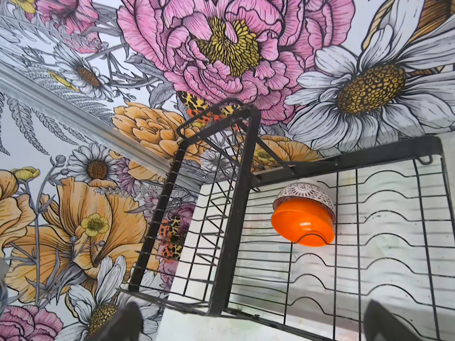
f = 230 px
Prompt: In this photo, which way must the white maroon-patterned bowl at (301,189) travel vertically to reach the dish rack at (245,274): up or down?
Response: down

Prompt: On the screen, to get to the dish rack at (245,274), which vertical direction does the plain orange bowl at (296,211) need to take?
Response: down

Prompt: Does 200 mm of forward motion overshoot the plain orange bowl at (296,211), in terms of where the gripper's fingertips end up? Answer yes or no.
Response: no

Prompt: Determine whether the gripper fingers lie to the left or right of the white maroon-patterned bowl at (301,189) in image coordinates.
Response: left

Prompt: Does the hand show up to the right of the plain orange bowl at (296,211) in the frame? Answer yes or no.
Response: no

